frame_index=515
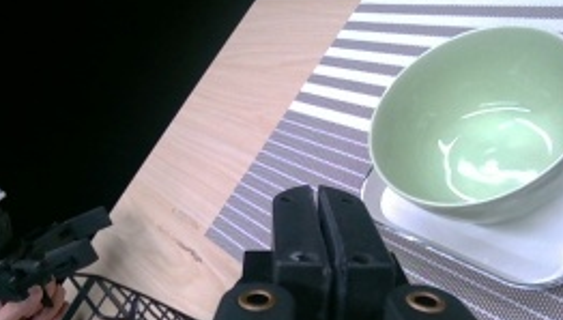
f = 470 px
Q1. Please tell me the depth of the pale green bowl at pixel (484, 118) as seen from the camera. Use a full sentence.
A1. From the lens, the pale green bowl at pixel (484, 118) is about 0.317 m away.

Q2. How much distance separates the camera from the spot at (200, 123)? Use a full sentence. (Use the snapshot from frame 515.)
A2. From the lens, the spot at (200, 123) is about 0.565 m away.

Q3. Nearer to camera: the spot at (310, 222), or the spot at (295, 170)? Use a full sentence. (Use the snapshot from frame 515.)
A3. Checking the spot at (310, 222) against the spot at (295, 170), the one with less depth is the spot at (310, 222).

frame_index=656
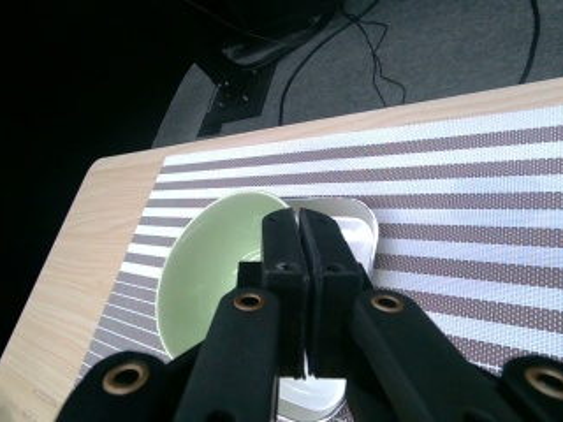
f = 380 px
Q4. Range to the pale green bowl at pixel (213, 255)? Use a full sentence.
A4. The camera is separated from the pale green bowl at pixel (213, 255) by 0.291 m.

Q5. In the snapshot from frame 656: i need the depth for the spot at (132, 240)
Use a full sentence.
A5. The spot at (132, 240) has a depth from the camera of 0.433 m.

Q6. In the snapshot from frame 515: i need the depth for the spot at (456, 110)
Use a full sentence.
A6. From where the picture was taken, the spot at (456, 110) is about 0.323 m away.

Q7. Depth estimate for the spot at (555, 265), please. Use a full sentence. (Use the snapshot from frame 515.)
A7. The spot at (555, 265) sits 0.259 m from the camera.

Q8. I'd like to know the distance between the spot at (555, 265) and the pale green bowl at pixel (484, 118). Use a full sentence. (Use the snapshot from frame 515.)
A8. Taking depth into account, the spot at (555, 265) and the pale green bowl at pixel (484, 118) are 0.105 m apart.

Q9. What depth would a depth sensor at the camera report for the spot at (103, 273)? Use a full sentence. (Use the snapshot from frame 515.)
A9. Relative to the camera, the spot at (103, 273) sits at a depth of 0.523 m.

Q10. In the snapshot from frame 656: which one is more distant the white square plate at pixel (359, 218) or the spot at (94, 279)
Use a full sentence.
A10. Ranking the white square plate at pixel (359, 218) and the spot at (94, 279) by depth, the farther comes out as the spot at (94, 279).

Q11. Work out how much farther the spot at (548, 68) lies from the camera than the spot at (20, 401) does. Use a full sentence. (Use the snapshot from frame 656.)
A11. Measured from the camera, the spot at (548, 68) sits behind the spot at (20, 401) by 0.575 m.

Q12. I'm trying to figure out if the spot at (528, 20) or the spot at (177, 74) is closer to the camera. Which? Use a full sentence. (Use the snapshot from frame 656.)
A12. Of the two, the spot at (528, 20) and the spot at (177, 74), the one nearest the camera is the spot at (528, 20).

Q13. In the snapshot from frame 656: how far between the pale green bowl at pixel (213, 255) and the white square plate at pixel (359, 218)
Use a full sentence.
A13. Going straight from the pale green bowl at pixel (213, 255) to the white square plate at pixel (359, 218) covers 0.112 m.

